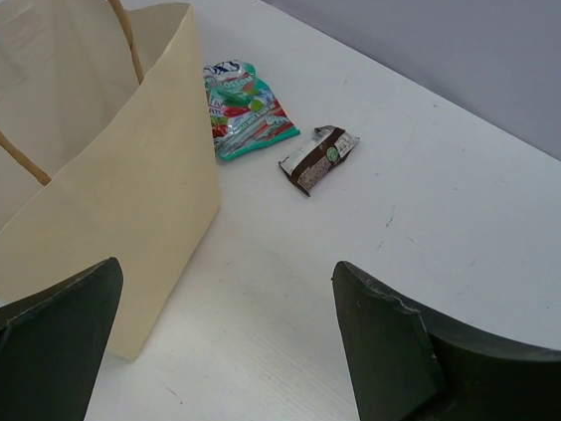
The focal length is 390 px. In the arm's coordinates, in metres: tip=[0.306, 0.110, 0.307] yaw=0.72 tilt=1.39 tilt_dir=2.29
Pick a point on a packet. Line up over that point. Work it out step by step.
Packet: at (248, 116)
Where the gripper would land: (234, 376)
Offset right in the image: about 0.013 m
Offset up in the image: about 0.318 m
Image right, in the arm's axes = (cos(yaw), sin(yaw)) = (cos(0.72), sin(0.72)) = (0.752, 0.659)
Image up, in the arm's axes = (-sin(yaw), cos(yaw)) = (-0.659, 0.752)
Move = offset right * image right + offset up * image up = 0.013 * (0.752, 0.659) + 0.318 * (-0.659, 0.752) = (-0.200, 0.248) m
New position = tip + move = (0.306, 0.110) + (-0.200, 0.248) = (0.106, 0.358) m
Distance to move = sqrt((-0.200)^2 + 0.248^2) = 0.319 m
Lined up to begin with (within 0.02 m)? 0.319 >= 0.02, so no
